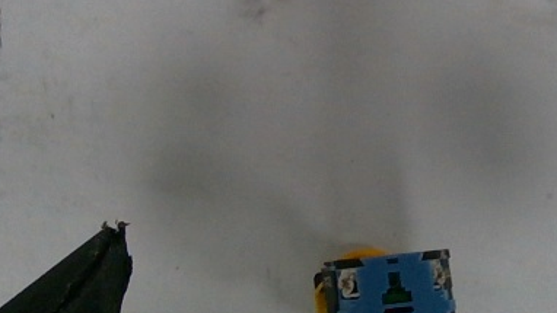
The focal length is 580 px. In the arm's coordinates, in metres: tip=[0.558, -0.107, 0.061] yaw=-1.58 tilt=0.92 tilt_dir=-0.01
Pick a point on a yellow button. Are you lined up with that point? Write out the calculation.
Yellow button: pixel (400, 312)
Where the gripper would land if it went straight down: (330, 277)
Offset right in the picture ≈ 0.019 m
Offset up in the picture ≈ -0.009 m
Picture right, in the arm's axes = (cos(yaw), sin(yaw)) = (cos(-1.58), sin(-1.58)) = (-0.009, -1.000)
Picture up, in the arm's axes = (-sin(yaw), cos(yaw)) = (1.000, -0.009)
Move = offset right * picture right + offset up * picture up = 0.019 * (-0.009, -1.000) + (-0.009) * (1.000, -0.009) = (-0.009, -0.019) m
Goal = tip + move = (0.558, -0.107) + (-0.009, -0.019) = (0.549, -0.126) m
Distance to move = sqrt((-0.009)^2 + (-0.019)^2) = 0.021 m
Lined up (within 0.02 m)? 0.021 >= 0.02, so no
